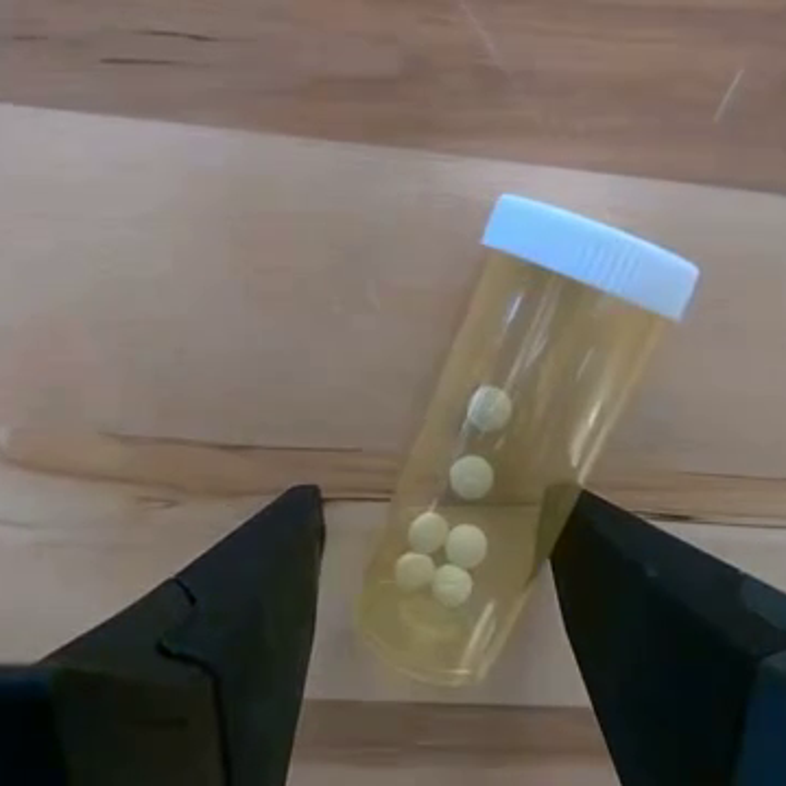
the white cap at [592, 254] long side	30 mm
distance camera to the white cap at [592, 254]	96 mm
